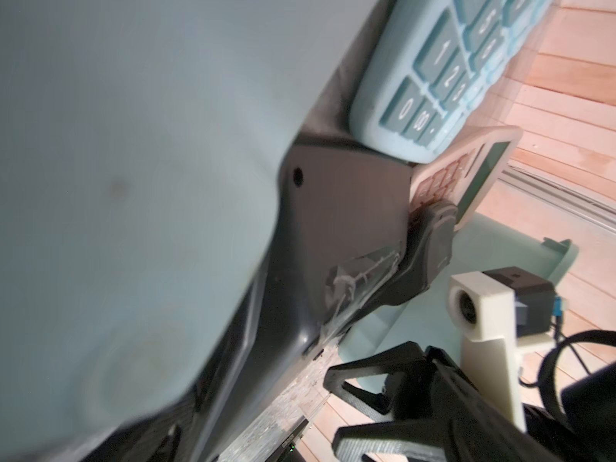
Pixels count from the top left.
Looking through the camera, the surface at [455, 397] is about 0.074 meters away.
The straight-line distance between the surface at [451, 48] and the surface at [416, 357] is 0.183 meters.
Of the surface at [495, 54] and the surface at [560, 170], nearest the camera position is the surface at [495, 54].
The camera is separated from the surface at [491, 228] by 0.305 meters.
The estimated depth of the surface at [416, 357] from the camera is 0.190 meters.
